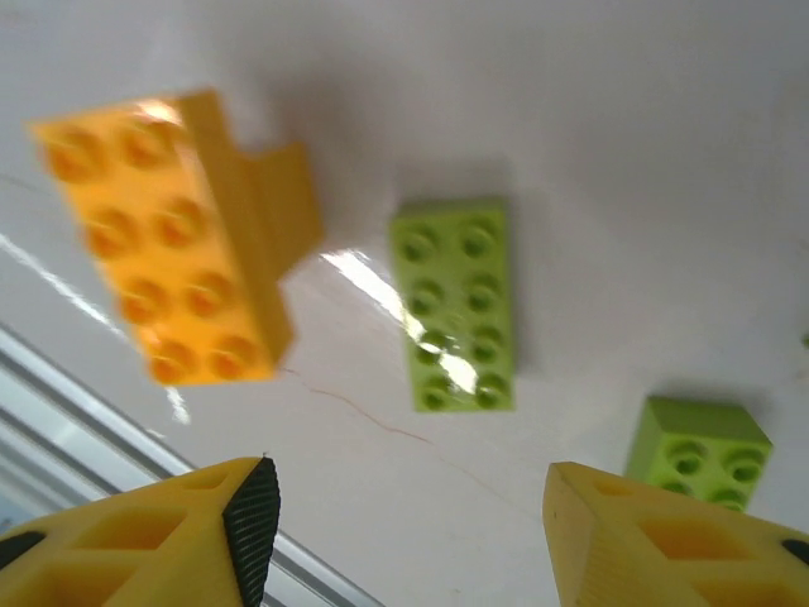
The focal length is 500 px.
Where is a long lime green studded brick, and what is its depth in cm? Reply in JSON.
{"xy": [454, 307], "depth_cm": 14.1}
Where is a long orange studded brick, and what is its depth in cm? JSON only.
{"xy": [178, 242], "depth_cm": 10.2}
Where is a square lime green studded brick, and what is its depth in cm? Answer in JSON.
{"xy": [698, 457], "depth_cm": 14.8}
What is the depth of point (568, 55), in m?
0.13
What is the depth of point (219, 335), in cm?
11.0
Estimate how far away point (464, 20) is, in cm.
12.9
